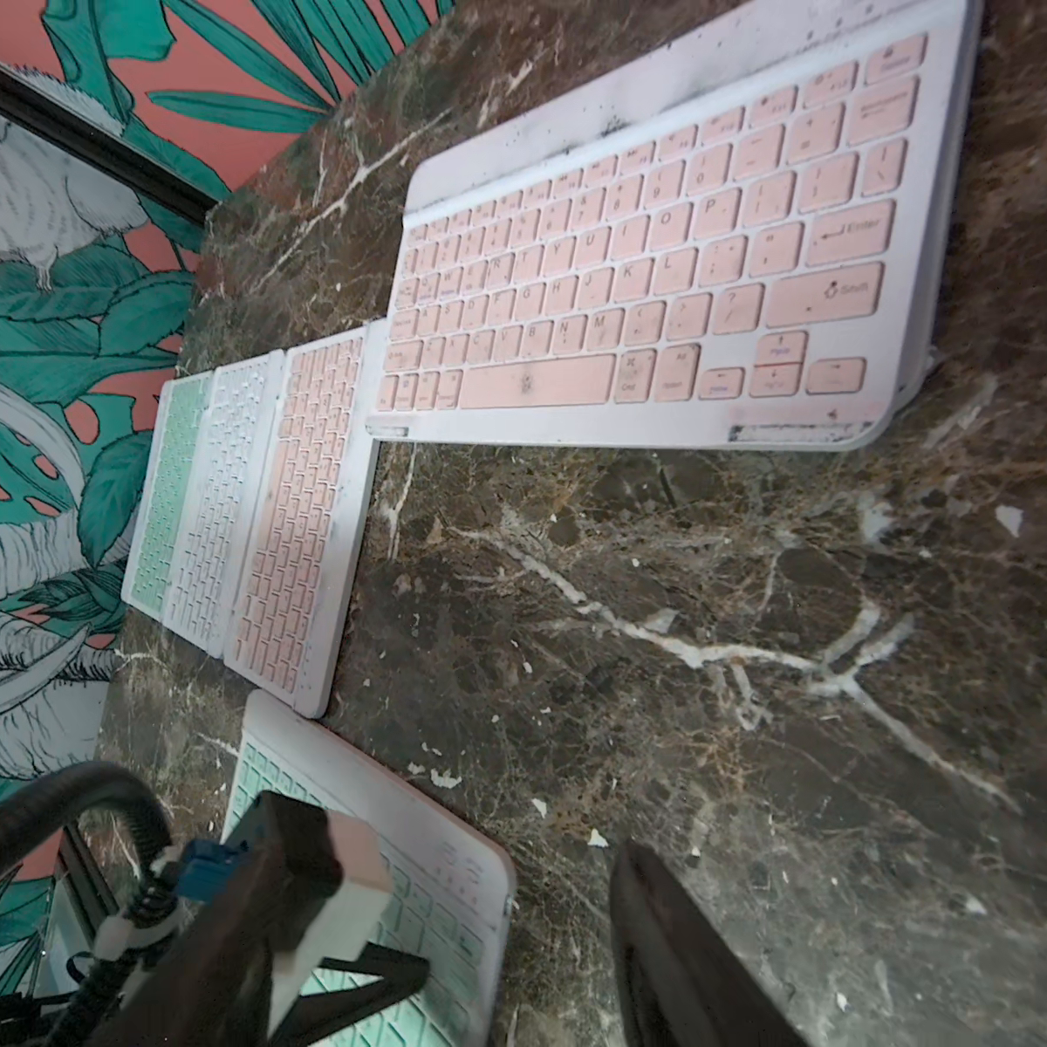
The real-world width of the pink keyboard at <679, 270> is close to 0.120m.
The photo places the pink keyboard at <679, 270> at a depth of 0.205m.
